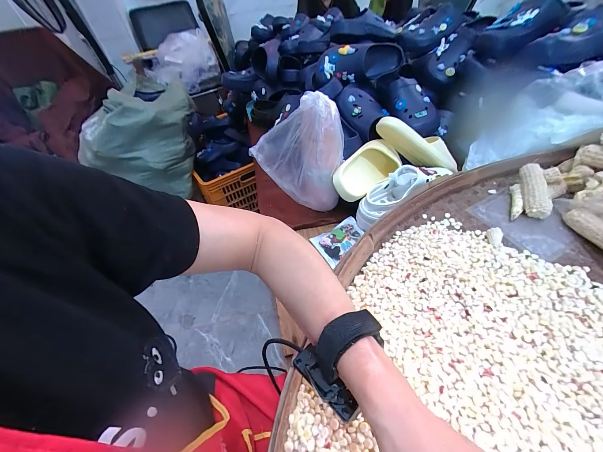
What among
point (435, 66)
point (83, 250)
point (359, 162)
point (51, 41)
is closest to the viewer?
point (83, 250)

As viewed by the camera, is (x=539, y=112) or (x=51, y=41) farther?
(x=51, y=41)

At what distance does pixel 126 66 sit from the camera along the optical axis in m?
1.834

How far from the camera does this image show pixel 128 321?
177 mm

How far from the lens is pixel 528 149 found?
548 mm

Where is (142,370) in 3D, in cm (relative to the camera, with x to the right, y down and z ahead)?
(-10.5, 9.5, 16.7)

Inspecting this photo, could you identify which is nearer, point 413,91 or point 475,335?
point 475,335

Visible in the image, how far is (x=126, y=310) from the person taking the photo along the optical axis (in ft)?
0.584

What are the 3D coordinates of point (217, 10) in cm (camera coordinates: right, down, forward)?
(-37.4, -95.9, 113.0)

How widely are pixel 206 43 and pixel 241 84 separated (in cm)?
101.7

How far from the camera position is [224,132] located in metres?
1.483

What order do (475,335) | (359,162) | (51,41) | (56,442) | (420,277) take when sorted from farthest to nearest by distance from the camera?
(51,41) > (359,162) > (420,277) > (475,335) > (56,442)

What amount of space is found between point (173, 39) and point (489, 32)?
6.283 feet

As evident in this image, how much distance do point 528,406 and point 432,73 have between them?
0.857 m

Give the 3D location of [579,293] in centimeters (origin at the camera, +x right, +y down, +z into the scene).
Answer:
(42.0, 10.2, 38.4)

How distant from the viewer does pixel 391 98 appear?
69.2cm

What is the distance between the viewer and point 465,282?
1.332ft

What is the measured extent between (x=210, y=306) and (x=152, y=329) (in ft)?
3.476

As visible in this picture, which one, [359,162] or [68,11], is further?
[68,11]

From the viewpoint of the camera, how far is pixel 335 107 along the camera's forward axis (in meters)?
0.488

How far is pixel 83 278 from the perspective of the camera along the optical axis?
15.5 cm

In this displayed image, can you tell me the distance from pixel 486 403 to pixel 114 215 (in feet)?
1.397

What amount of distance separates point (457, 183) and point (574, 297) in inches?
10.24
